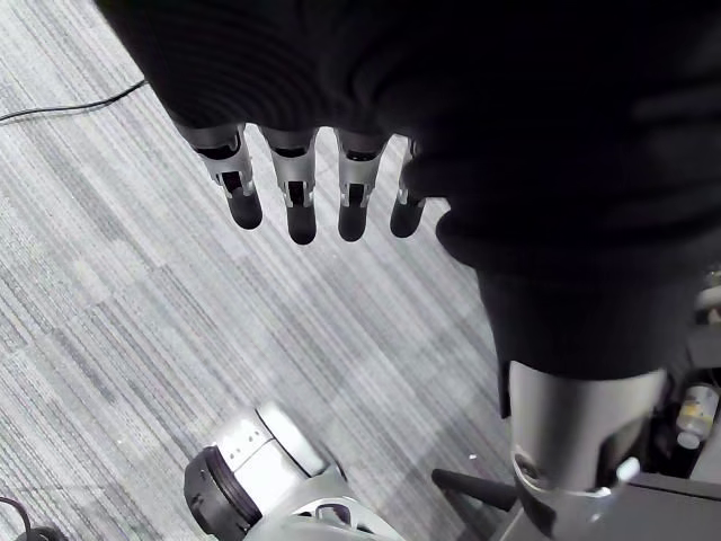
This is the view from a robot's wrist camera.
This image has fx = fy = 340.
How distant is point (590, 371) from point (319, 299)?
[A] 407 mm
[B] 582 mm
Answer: [B]
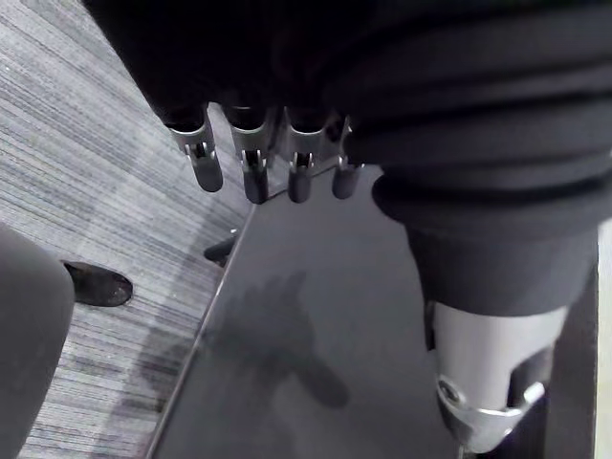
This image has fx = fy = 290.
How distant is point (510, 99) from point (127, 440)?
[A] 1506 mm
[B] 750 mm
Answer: [B]
